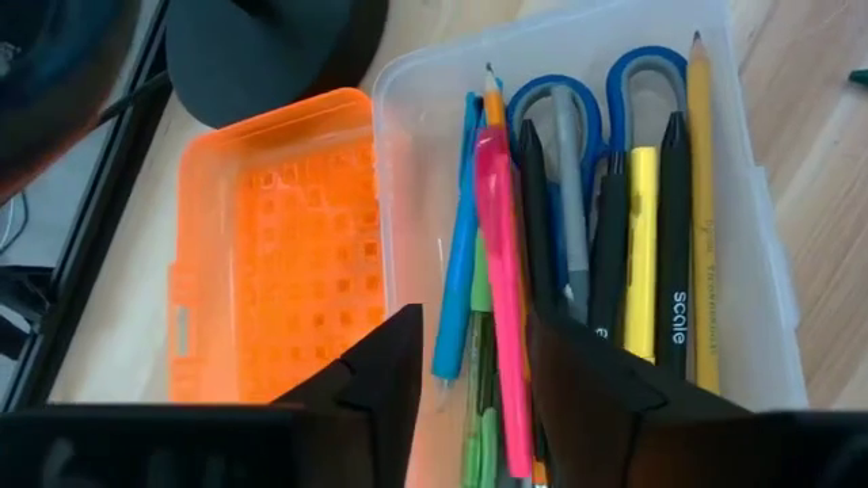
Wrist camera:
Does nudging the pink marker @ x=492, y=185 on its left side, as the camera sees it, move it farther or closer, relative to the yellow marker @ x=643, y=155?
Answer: closer
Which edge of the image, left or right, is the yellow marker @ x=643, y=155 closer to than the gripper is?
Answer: right
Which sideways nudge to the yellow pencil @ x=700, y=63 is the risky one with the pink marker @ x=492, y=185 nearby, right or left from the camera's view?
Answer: left
